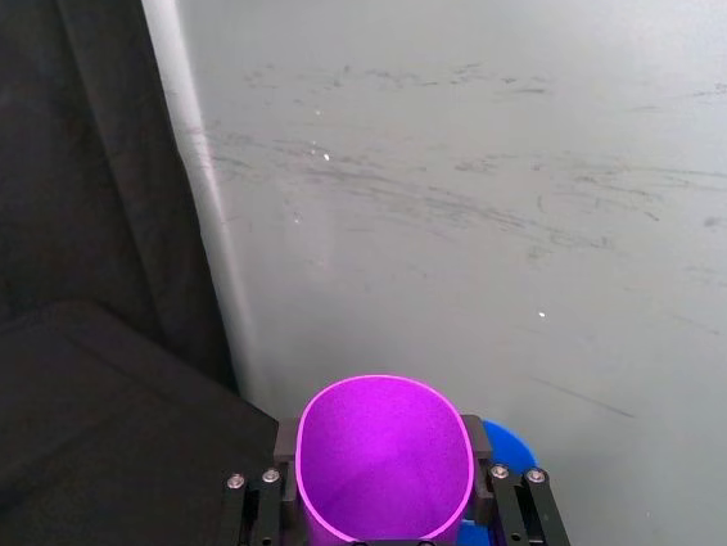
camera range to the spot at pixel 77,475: 45.3 centimeters
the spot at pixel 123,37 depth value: 71.9 centimeters
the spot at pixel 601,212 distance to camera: 47.8 centimeters
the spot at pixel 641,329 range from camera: 49.6 centimeters
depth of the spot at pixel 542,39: 45.3 centimeters
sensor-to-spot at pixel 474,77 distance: 50.9 centimeters
